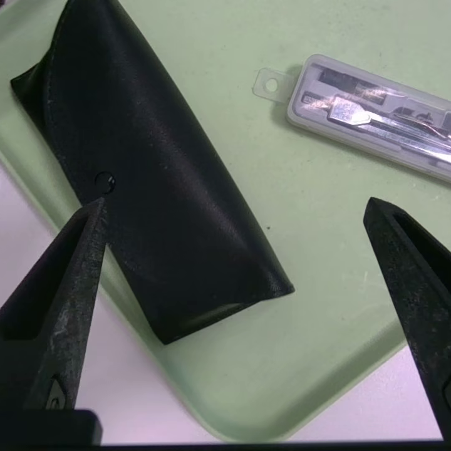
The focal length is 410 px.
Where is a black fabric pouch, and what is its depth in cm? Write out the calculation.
Location: (99, 98)
Edge pixels: (58, 24), (228, 316)
Apparent size = √((228 − 58)² + (316 − 24)²) = 338 px
True size ≈ 15.6 cm
Distance from the camera = focal length × true size / apparent size = 410 × 15.6 / 338 = 18.9 cm
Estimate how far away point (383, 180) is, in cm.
21.4
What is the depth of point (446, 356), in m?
0.08
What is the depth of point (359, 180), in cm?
21.4
